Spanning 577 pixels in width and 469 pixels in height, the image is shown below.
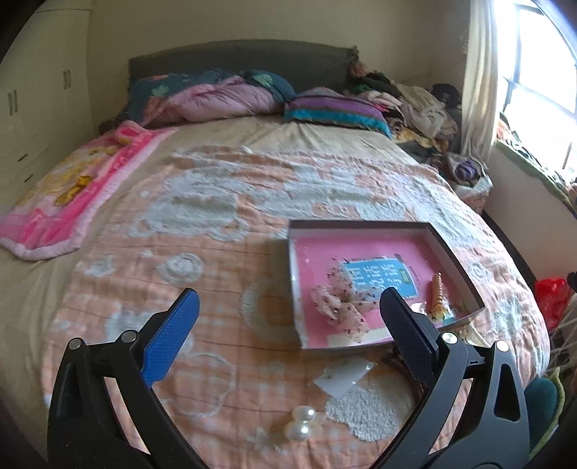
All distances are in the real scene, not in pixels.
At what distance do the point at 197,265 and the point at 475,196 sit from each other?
5.423 feet

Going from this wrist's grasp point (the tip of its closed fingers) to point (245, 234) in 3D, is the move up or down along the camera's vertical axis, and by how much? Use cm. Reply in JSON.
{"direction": "up", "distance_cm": 2.6}

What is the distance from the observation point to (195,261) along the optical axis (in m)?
0.335

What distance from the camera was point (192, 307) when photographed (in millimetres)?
102

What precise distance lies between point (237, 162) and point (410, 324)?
62.4 cm

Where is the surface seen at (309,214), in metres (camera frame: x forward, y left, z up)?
(0.459, -0.045, 0.032)

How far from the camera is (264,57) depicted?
148.9 cm

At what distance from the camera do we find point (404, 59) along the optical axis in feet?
4.999

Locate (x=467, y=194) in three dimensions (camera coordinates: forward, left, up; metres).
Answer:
(1.132, -1.221, 0.237)

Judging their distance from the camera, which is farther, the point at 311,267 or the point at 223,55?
the point at 223,55

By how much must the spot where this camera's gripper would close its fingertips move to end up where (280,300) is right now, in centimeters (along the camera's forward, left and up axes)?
(16.6, 1.0, -6.2)

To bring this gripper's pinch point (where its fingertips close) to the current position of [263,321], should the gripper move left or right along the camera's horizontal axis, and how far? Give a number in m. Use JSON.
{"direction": "left", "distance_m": 0.032}

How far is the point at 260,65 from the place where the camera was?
151.5 cm

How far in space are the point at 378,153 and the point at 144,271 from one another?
0.889 meters

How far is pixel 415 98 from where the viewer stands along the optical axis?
1374 mm

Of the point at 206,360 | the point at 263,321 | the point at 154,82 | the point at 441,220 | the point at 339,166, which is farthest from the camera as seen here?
the point at 154,82

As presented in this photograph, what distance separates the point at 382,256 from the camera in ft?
1.211

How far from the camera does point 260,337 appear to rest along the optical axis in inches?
9.89

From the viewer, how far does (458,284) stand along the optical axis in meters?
0.303

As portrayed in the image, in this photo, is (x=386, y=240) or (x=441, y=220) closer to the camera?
(x=386, y=240)

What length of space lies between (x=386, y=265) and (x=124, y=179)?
0.738 metres

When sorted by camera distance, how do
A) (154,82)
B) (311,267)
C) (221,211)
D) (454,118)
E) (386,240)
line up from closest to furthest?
(311,267), (386,240), (221,211), (154,82), (454,118)

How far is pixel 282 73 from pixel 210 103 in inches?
37.04

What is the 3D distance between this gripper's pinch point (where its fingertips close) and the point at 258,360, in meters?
0.155

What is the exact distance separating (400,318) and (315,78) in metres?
2.057

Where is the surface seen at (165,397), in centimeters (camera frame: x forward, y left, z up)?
(17.1, 14.1, -19.3)

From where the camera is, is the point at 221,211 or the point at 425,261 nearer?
the point at 425,261
